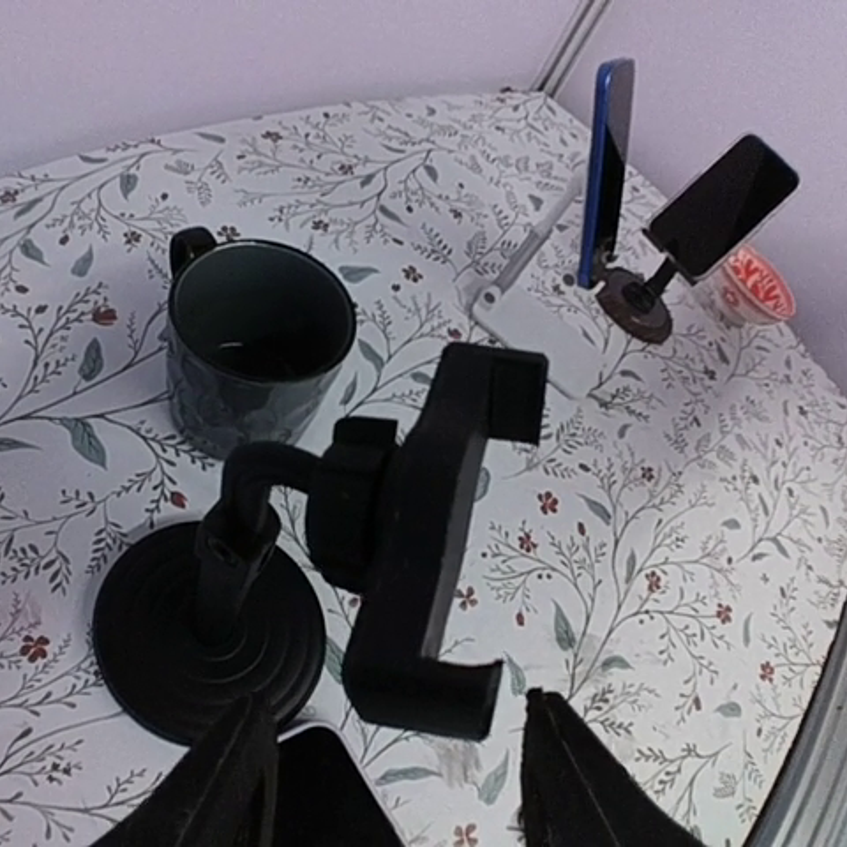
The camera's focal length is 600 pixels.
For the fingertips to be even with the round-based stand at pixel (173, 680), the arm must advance 102 millimeters.
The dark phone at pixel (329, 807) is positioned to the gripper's left.
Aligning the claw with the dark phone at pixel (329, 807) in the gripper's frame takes 31 millimeters left and 172 millimeters down.
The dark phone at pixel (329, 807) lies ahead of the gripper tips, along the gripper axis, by 70 millimeters.
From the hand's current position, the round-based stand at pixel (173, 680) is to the left.
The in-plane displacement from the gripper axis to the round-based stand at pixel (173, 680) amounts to 101 millimeters left and 123 millimeters down.
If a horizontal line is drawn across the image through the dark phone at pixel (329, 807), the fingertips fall above it.
